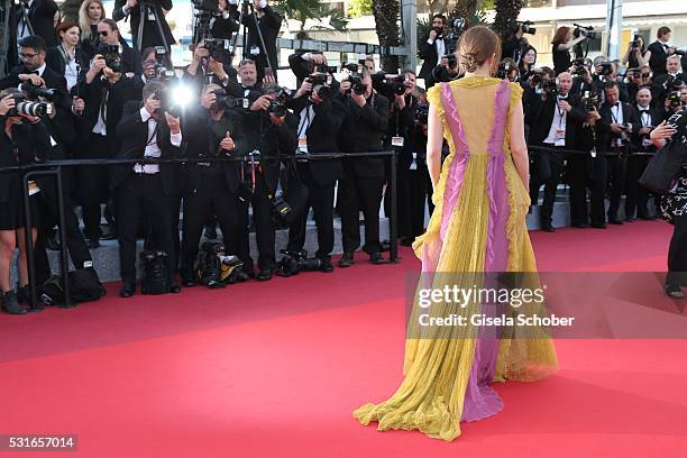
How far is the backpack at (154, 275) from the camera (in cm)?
644.9
